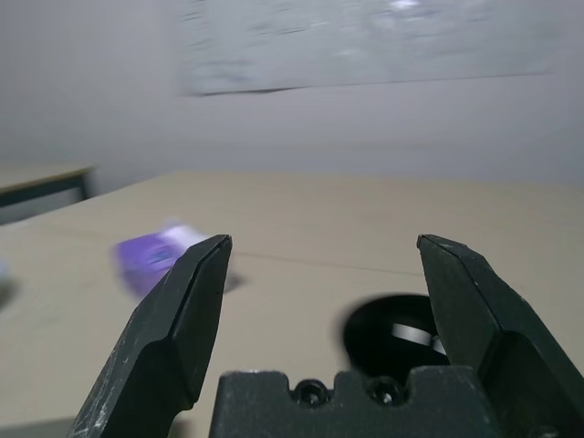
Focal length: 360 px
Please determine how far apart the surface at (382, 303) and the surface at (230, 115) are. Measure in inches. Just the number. 48.1
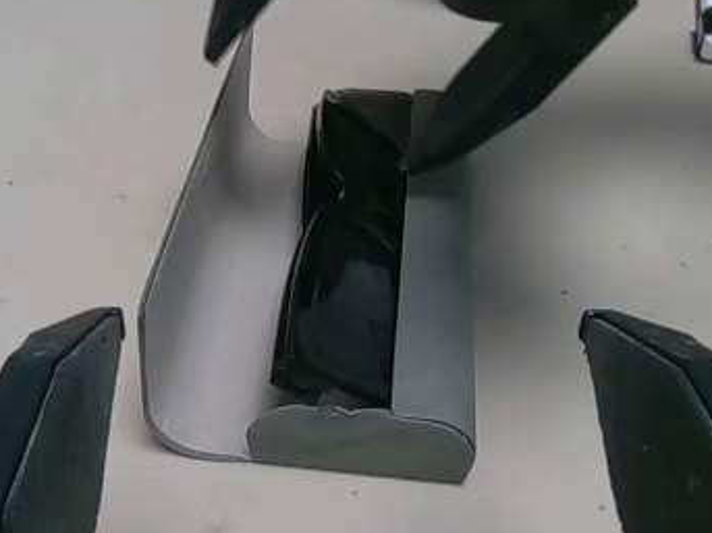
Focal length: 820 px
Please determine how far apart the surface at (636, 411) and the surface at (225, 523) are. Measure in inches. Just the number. 4.8
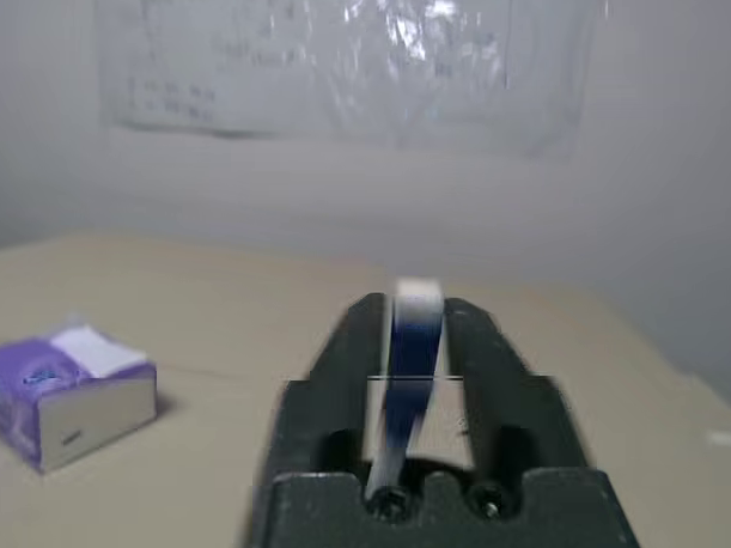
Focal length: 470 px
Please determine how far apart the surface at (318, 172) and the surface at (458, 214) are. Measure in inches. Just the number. 16.2
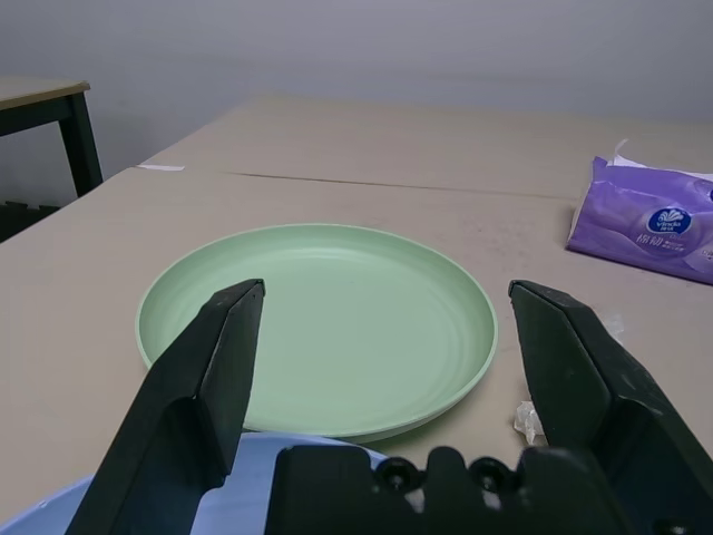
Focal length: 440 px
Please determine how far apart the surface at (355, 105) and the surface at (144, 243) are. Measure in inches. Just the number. 29.3
